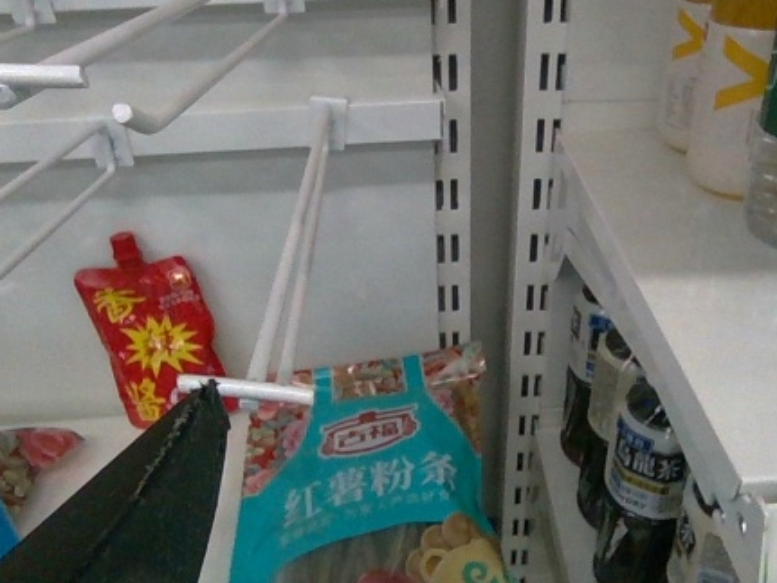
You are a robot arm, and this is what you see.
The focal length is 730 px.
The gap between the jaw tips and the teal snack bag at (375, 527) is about 39.9 cm.
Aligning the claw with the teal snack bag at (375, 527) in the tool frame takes 6.2 cm to the left and 31.6 cm down.
